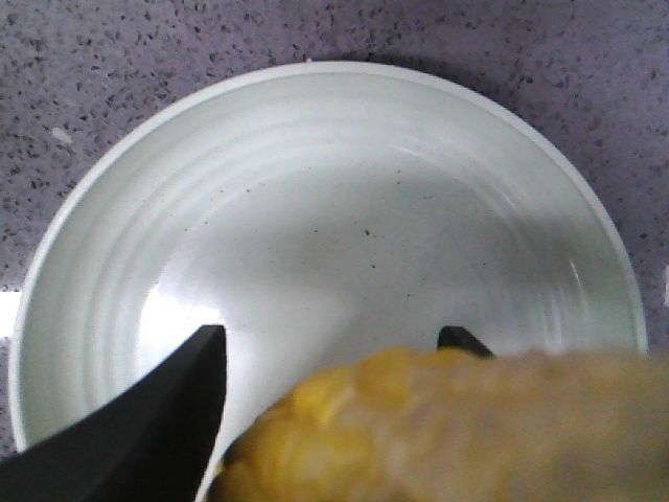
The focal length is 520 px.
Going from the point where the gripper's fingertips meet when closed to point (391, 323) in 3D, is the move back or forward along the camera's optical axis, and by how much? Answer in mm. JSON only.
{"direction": "forward", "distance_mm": 66}

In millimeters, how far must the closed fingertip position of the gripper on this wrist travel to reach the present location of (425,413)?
37

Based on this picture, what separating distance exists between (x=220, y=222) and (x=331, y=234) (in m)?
0.038

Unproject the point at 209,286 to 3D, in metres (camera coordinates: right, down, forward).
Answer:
(-0.043, 0.017, 0.179)

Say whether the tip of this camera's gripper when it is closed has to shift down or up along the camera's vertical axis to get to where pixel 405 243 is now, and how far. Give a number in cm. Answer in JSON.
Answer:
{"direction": "up", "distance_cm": 2.8}

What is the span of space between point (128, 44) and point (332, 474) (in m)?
0.155

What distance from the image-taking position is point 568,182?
166 millimetres

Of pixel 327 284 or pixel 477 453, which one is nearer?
pixel 477 453

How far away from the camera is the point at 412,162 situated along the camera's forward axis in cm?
16.9

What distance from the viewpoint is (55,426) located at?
165 mm

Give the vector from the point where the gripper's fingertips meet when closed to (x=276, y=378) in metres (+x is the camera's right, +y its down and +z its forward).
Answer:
(-0.021, 0.021, 0.065)

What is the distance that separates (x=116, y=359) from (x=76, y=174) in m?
0.065

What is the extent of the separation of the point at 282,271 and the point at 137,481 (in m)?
0.114

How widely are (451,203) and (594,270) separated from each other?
5.1cm

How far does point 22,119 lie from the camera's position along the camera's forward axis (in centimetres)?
17.6

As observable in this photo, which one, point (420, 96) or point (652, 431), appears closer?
point (652, 431)

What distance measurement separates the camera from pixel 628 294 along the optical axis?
169mm

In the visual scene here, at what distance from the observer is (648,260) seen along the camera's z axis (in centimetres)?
19.8

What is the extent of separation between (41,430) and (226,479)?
0.104 m

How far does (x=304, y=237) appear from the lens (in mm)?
179

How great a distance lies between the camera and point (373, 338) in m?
0.186

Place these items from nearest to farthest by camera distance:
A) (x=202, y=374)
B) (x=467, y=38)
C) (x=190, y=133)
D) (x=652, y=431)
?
1. (x=652, y=431)
2. (x=202, y=374)
3. (x=190, y=133)
4. (x=467, y=38)

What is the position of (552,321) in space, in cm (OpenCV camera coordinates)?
(7.4, 2.9, 17.6)

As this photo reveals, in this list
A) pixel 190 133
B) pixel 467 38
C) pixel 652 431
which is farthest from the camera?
pixel 467 38

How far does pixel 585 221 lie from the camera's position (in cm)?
16.9

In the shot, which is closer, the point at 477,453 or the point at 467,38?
the point at 477,453

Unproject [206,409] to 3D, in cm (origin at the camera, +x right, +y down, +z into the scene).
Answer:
(-2.5, 3.4, 10.3)
